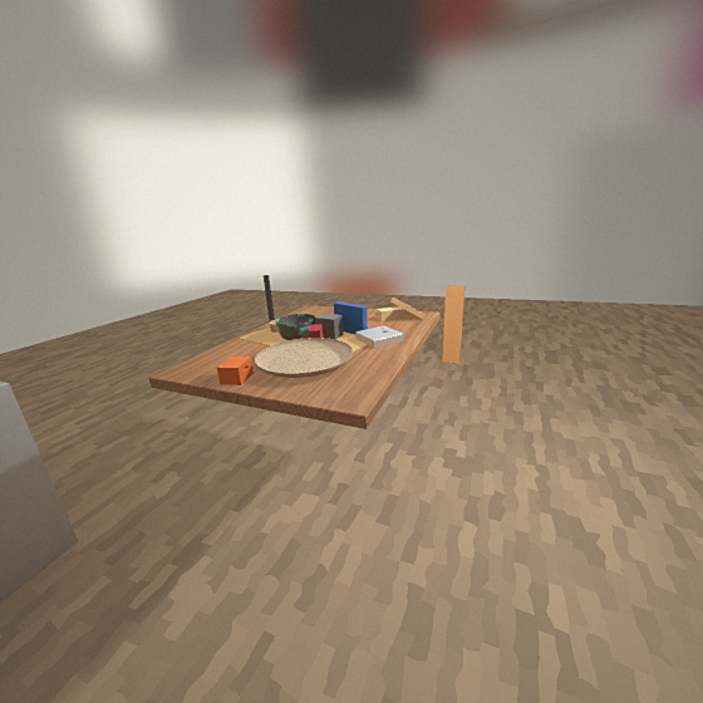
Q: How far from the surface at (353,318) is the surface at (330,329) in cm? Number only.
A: 8.2
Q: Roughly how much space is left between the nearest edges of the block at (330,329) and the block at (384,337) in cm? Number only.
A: 5.7
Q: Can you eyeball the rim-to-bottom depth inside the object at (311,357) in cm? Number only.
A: 2.3
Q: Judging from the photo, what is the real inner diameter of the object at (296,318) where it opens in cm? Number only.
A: 12.3
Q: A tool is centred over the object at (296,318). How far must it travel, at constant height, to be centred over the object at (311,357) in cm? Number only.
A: 24.4
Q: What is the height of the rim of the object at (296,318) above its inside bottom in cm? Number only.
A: 5.0
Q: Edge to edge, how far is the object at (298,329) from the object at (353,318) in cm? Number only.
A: 6.2
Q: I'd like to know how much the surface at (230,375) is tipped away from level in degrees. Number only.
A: 90
